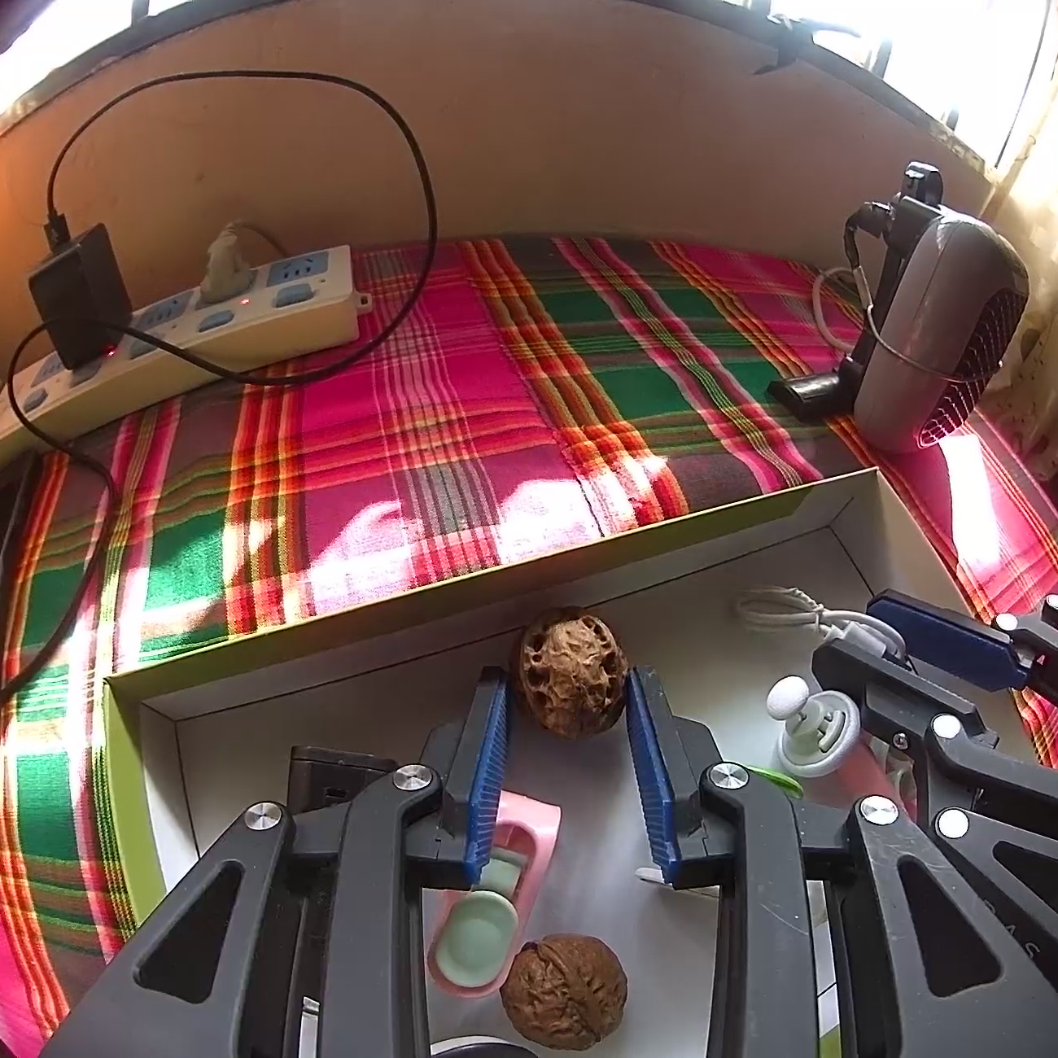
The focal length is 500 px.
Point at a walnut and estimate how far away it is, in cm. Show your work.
Position in the image: (569, 682)
Edges: (536, 619), (608, 729)
Span in the image = sqrt((608 - 536)^2 + (729 - 619)^2) = 131 px
Physical span ≈ 3.1 cm
Depth = focal length * physical span / span in the image = 500 * 3.1 / 131 = 11.8 cm
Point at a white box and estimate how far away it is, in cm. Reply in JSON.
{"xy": [852, 509], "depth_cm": 16.4}
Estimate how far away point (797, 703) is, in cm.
11.5
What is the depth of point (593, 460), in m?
0.183
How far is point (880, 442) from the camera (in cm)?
21.0
